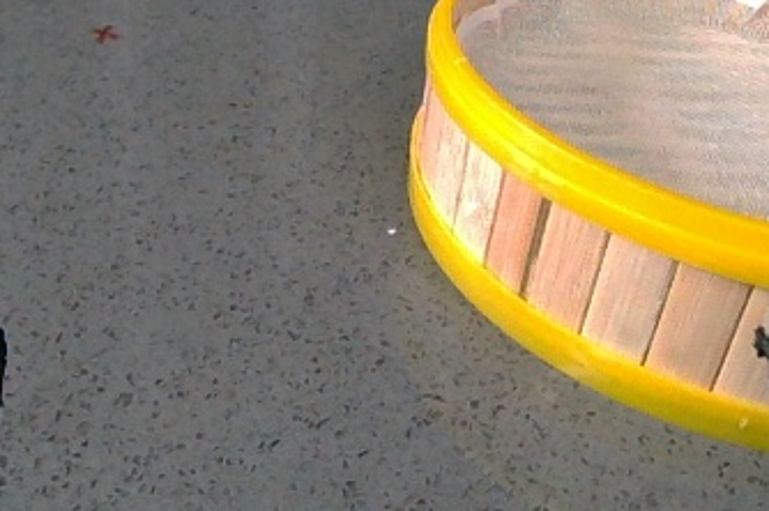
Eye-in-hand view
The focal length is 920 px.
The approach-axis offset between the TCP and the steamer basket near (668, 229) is 0.107 m.
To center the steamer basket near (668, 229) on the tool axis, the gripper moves 0.083 m to the right and 0.062 m down.
